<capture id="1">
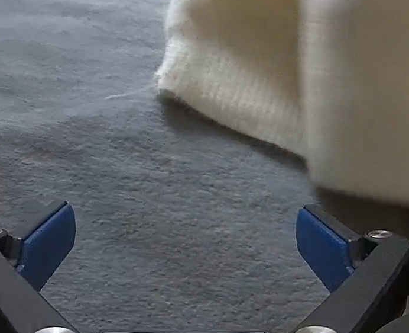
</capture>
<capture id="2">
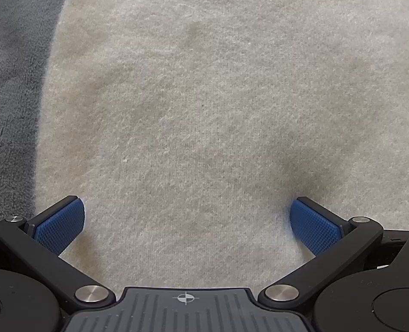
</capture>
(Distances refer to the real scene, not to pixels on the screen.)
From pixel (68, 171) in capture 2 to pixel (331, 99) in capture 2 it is 15 cm.
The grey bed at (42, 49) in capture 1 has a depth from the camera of 31 cm.
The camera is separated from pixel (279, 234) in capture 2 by 15 cm.
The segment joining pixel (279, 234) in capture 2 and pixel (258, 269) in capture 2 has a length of 2 cm.
